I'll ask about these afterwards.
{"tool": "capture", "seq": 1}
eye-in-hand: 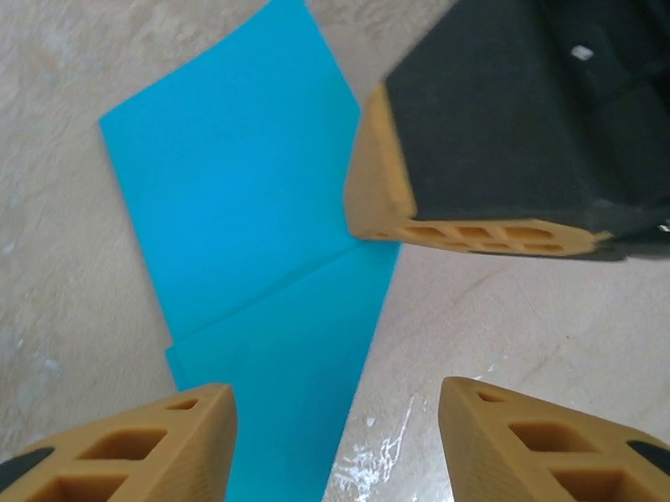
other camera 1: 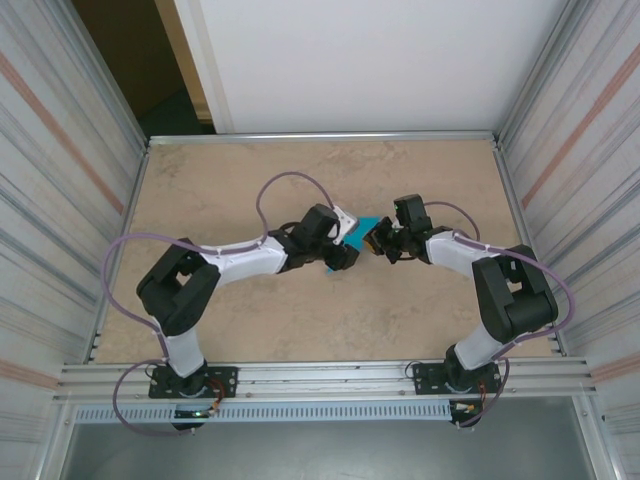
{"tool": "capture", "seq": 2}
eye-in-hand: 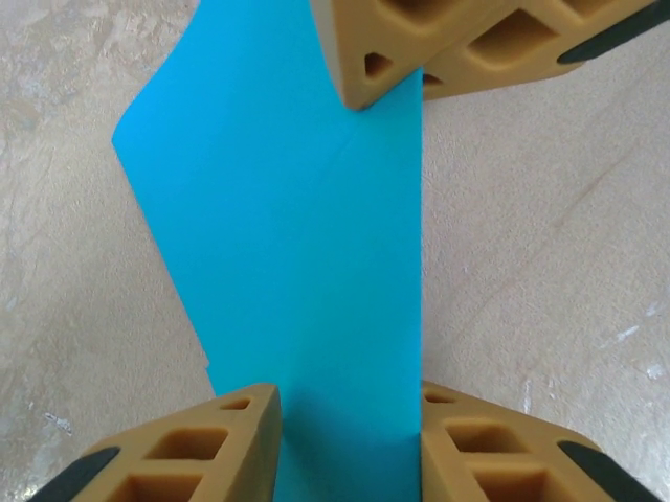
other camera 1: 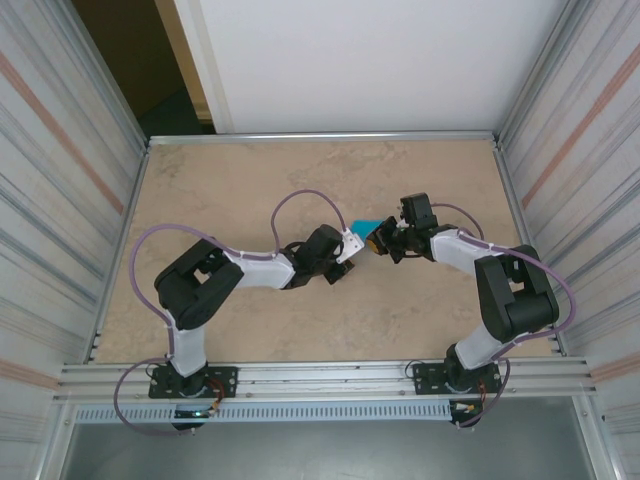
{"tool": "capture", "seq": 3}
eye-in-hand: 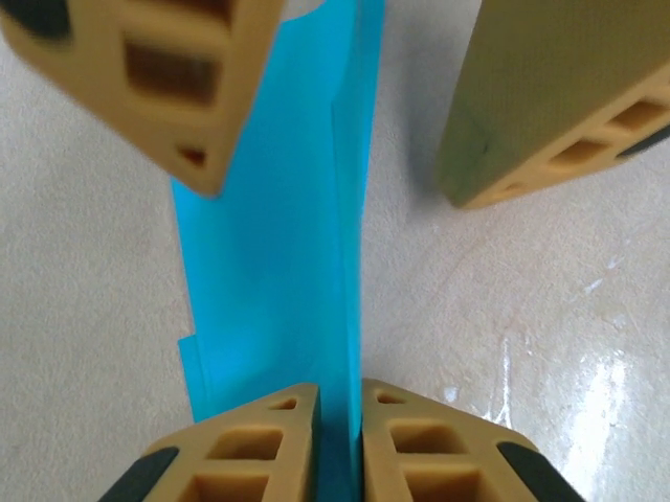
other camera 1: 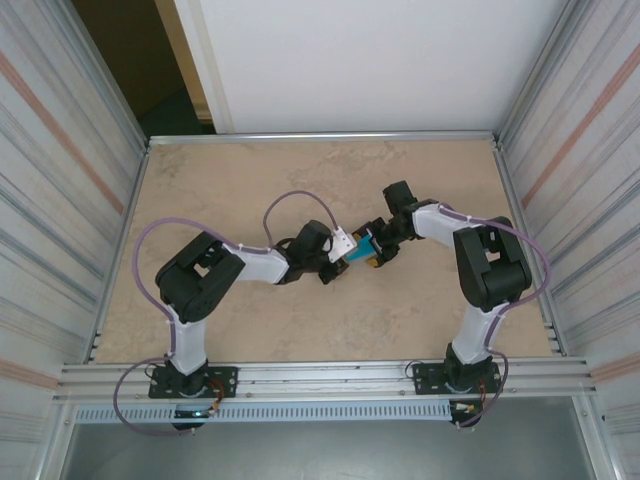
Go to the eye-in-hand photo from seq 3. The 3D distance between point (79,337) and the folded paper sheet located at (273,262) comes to 5 centimeters.
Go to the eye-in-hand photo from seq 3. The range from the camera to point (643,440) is 10 centimeters.
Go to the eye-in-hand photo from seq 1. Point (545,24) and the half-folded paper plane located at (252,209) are 11 centimeters apart.
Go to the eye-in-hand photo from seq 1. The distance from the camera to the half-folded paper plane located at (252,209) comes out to 16 centimeters.
